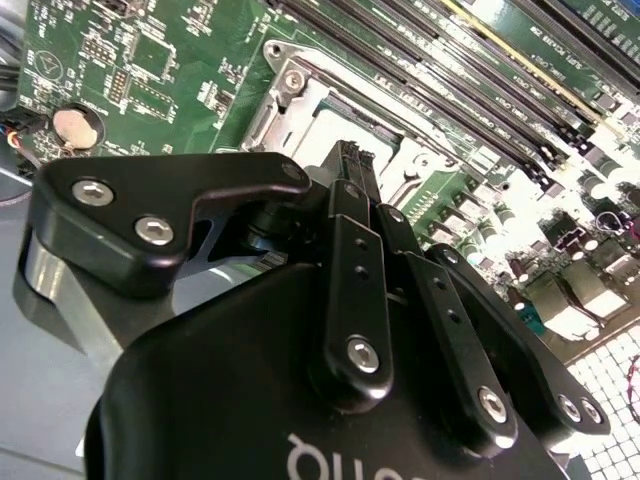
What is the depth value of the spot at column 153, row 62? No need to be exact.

17 cm

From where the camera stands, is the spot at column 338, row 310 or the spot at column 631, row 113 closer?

the spot at column 338, row 310

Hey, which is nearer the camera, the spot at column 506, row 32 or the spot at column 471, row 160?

the spot at column 506, row 32

